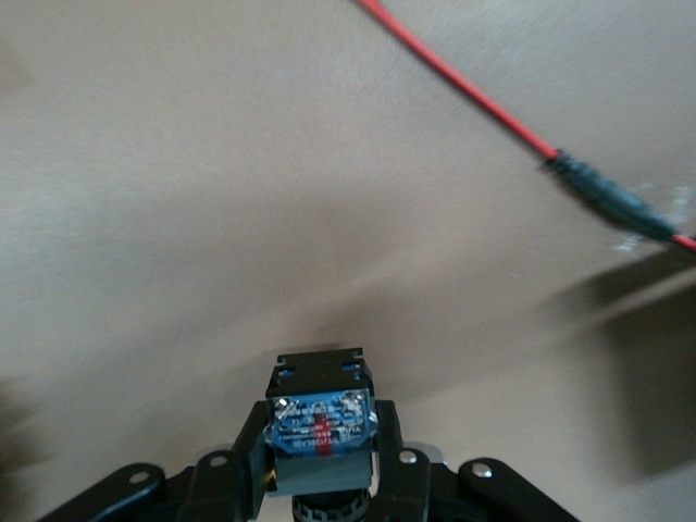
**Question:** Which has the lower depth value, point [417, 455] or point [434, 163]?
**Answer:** Point [417, 455]

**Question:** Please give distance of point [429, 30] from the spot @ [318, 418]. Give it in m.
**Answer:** ~0.136 metres

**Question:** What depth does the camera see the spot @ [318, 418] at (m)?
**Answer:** ~0.135 metres

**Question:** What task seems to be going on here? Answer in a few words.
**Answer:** Unclear, perhaps handling a cable

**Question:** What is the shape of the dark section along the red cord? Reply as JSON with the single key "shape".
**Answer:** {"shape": "long cylinder"}

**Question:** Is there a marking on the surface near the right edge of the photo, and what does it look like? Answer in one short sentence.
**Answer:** Yes, there are faint, pale, broken marks on the surface there.

